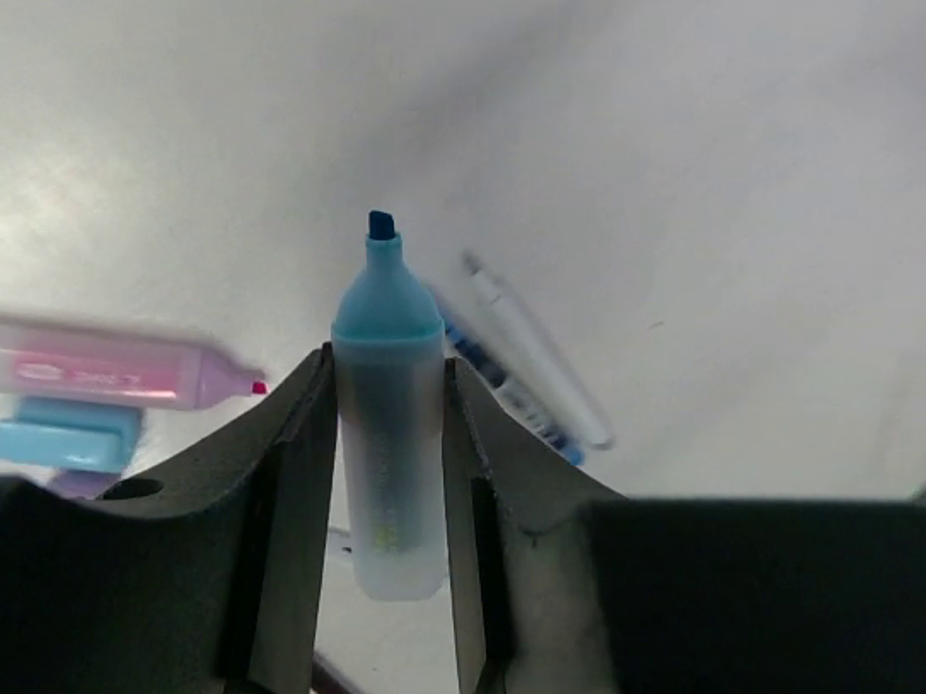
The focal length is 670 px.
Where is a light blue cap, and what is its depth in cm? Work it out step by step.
Position in the image: (63, 433)
Edge pixels: (61, 468), (68, 400)
Size in pixels = √((68 − 61)² + (468 − 400)²) = 68 px
Real size ≈ 2.3 cm
Depth = focal length × real size / size in pixels = 670 × 2.3 / 68 = 22.7 cm
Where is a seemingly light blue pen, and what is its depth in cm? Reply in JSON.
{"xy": [510, 391], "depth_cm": 27.4}
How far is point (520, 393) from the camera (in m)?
0.275
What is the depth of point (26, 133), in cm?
21.2
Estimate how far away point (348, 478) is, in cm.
15.5
